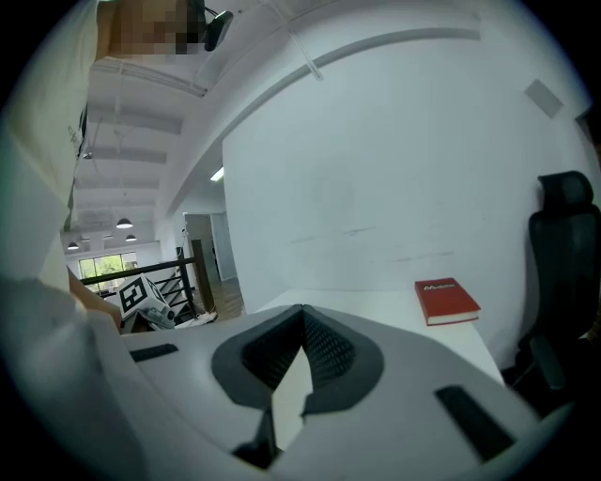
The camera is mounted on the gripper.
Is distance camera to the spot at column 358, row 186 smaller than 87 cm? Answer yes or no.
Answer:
Yes.
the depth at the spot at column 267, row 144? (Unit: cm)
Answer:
Looks like 82.9 cm.
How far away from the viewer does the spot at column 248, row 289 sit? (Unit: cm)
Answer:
The depth is 108.2 cm.
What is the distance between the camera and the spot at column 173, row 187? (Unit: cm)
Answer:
Approximately 203.0 cm.
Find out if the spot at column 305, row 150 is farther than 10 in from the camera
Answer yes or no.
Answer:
Yes.
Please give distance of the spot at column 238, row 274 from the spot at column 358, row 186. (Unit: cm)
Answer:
Just about 110.6 cm.
